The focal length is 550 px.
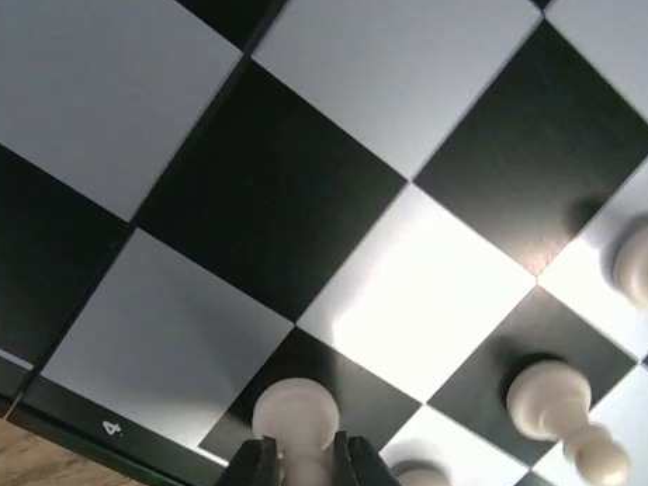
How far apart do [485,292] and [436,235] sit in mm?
15

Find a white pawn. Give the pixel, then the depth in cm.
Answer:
(298, 416), 9.6 cm

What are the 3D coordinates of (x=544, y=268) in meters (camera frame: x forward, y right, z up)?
(0.101, 0.040, -0.005)

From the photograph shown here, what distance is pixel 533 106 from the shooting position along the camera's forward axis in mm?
90

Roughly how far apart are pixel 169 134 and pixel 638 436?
0.114 metres

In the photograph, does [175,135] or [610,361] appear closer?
[175,135]

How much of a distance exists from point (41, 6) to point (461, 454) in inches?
4.28

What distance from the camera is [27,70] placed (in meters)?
0.077

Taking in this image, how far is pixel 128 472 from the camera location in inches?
4.05

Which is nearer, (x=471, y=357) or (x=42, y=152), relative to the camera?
(x=42, y=152)

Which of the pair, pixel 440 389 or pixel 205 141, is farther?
pixel 440 389

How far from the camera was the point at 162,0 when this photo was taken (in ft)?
0.253

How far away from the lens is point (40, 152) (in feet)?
0.266

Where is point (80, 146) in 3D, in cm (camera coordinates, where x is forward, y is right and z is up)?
(8.2, -3.6, 1.4)

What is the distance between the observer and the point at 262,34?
0.264ft

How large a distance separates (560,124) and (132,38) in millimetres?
68

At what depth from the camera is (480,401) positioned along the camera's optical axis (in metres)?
0.109

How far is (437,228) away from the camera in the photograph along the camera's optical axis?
0.095 meters
